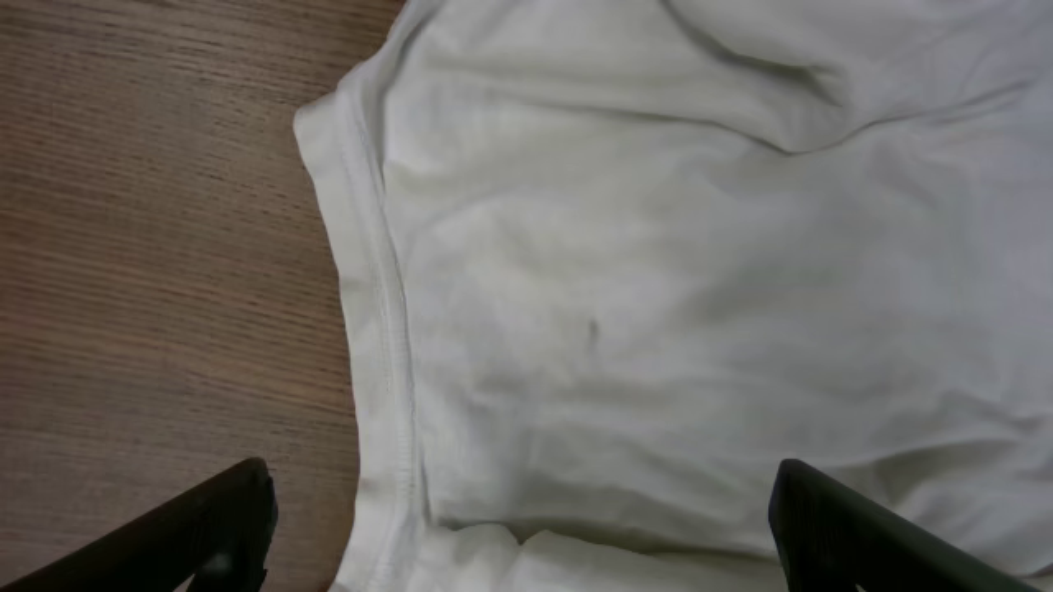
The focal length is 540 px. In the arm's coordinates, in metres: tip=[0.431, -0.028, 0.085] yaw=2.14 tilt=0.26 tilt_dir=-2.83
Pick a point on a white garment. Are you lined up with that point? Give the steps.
White garment: pixel (688, 204)
Spot straight below the gripper: (505, 337)
Offset right in the image ≈ 0.062 m
Offset up in the image ≈ 0.047 m
Image right, in the arm's axes = (cos(yaw), sin(yaw)) = (cos(2.14), sin(2.14)) = (-0.539, 0.842)
Image up, in the arm's axes = (-sin(yaw), cos(yaw)) = (-0.842, -0.539)
Move = offset right × image right + offset up × image up = 0.062 × (-0.539, 0.842) + 0.047 × (-0.842, -0.539) = (-0.073, 0.027) m
Target = tip + move = (0.431, -0.028) + (-0.073, 0.027) = (0.358, -0.001) m
Length of the move = √((-0.073)² + 0.027²) = 0.078 m
Lined up (within 0.02 m)? 0.078 ≥ 0.02, so no
